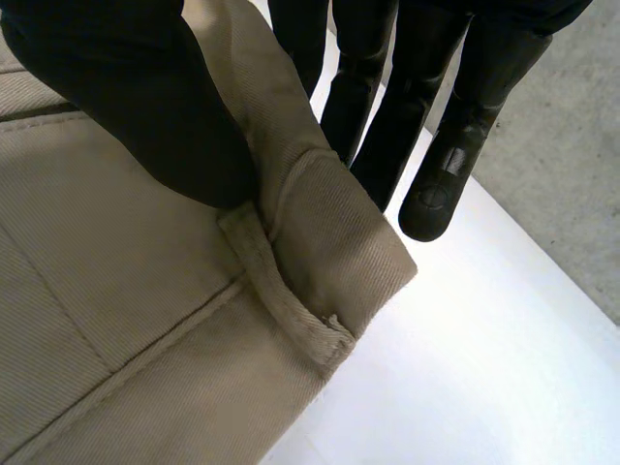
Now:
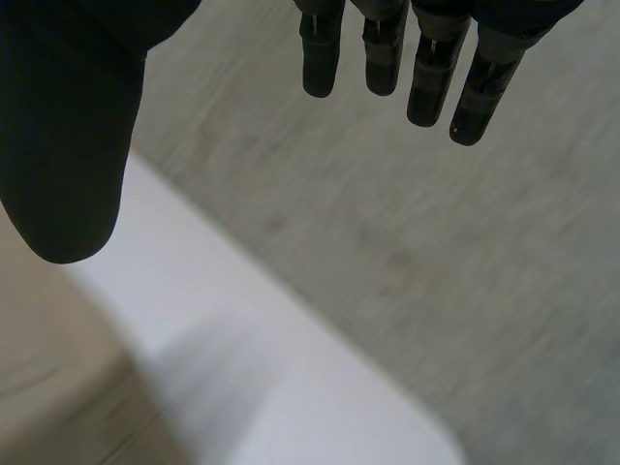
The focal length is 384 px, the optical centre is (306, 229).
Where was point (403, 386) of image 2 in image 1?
[613, 315]
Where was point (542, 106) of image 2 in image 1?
out of view
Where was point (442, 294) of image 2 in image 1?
out of view
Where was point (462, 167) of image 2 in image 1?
out of view
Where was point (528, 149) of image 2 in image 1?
out of view
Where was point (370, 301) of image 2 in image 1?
[594, 223]
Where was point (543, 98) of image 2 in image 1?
out of view
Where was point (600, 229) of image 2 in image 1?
out of view
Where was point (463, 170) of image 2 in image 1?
out of view
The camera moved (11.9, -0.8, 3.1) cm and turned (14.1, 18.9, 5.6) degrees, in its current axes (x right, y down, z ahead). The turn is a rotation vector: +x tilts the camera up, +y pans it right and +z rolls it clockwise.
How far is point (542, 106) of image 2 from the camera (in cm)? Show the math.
Same point in image 1: out of view, so can't triangulate
Depth by eye ~ 52.1 cm
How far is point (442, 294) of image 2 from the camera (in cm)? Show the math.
Same point in image 1: out of view, so can't triangulate
Depth by eye ~ 58.1 cm
